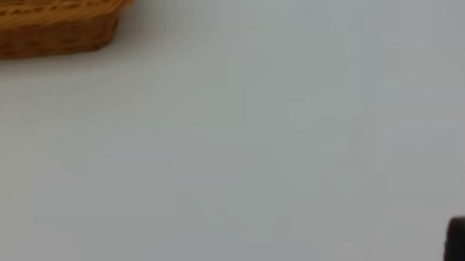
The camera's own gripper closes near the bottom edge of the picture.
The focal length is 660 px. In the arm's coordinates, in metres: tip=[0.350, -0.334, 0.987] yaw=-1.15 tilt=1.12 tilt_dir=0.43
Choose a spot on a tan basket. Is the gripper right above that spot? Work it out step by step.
Tan basket: pixel (39, 18)
Going straight down, the gripper lands: below the image
Gap right in the image ≈ -0.109 m
Gap up in the image ≈ 0.309 m
Image right, in the arm's axes = (cos(yaw), sin(yaw)) = (cos(-1.15), sin(-1.15)) = (0.408, -0.913)
Image up, in the arm's axes = (-sin(yaw), cos(yaw)) = (0.913, 0.408)
Move = gap right × image right + gap up × image up = -0.109 × (0.408, -0.913) + 0.309 × (0.913, 0.408) = (0.238, 0.226) m
New position = tip + move = (0.350, -0.334) + (0.238, 0.226) = (0.588, -0.108) m
Length of the move = √(0.238² + 0.226²) = 0.328 m
Lined up (within 0.02 m)? 0.328 ≥ 0.02, so no
